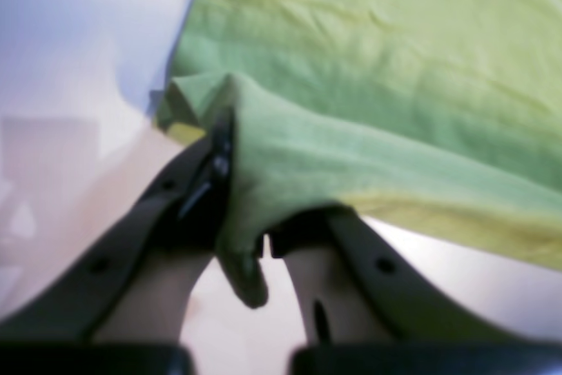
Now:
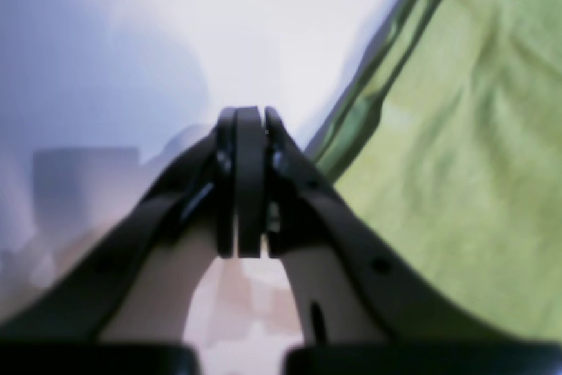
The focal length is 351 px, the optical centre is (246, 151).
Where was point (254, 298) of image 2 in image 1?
[163, 144]
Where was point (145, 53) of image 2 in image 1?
out of view
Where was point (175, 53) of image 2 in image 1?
out of view
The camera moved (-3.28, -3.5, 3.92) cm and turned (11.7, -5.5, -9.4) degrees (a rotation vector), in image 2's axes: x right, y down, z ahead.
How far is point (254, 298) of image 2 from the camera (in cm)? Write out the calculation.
In image 1: (163, 144)
Lens distortion: small
Without the rotation = (163, 144) rotated by (-11.7, 5.5, 9.4) degrees = (193, 205)
Parallax in y = 205 - 298 = -93 px
Pixels from centre = 205 - 151 = 54 px
Depth = (focal length · move down - pixels from centre · move ahead) / parallax = (351 · (-3.5) - 54 · 3.92) / (-93) = (-1228.5 - 211.68) / (-93) = -1440.18 / (-93) = 15.5 cm
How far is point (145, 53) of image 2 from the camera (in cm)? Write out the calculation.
In image 1: out of view, so can't triangulate
Depth by eye ≈ 16.2 cm
